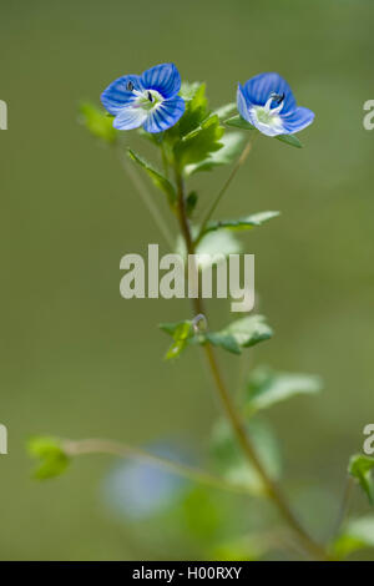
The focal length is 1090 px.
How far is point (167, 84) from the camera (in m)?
0.143
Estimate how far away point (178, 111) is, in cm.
14.0
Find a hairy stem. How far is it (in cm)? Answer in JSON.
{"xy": [228, 402], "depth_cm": 16.7}
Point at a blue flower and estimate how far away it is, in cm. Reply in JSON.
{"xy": [146, 99], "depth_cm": 14.5}
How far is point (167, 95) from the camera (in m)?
0.143
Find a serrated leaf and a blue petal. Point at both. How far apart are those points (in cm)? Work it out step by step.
Serrated leaf: pixel (241, 222), depth ≈ 14.9 cm
Blue petal: pixel (267, 87), depth ≈ 14.9 cm
Gap across the image ≈ 1.9 cm
Depth gap = 14.9 - 14.9 = 0.0 cm
Straight-line distance = √(gap across the image² + depth gap²) = √(1.9² + 0.0²) = 1.9 cm
